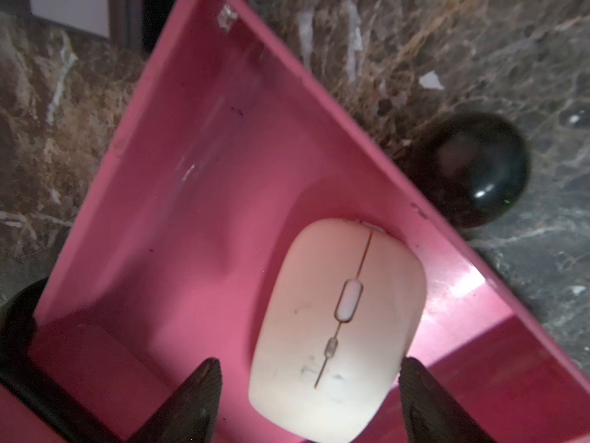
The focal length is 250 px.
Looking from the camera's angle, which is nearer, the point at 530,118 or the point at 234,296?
the point at 530,118

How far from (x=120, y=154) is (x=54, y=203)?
11.7 centimetres

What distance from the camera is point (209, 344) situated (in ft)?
0.48

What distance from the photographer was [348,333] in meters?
0.09

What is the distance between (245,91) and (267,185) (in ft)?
0.12

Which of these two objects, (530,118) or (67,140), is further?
(67,140)

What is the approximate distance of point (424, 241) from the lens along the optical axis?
0.10 metres

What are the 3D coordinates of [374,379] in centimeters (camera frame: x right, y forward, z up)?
(2.9, 8.8, -5.4)

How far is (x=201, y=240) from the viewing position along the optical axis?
0.13 m

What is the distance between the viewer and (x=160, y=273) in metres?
0.14

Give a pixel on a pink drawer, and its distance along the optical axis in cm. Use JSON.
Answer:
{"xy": [202, 184], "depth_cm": 12.0}

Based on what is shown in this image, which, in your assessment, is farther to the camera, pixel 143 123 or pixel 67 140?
pixel 67 140

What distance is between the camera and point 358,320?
87mm

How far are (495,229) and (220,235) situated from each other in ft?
0.40

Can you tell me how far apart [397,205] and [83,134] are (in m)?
0.16

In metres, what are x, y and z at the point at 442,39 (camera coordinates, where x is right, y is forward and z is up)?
(0.051, 0.083, 0.058)

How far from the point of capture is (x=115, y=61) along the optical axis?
12.0 centimetres

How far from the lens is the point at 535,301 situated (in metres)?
0.10
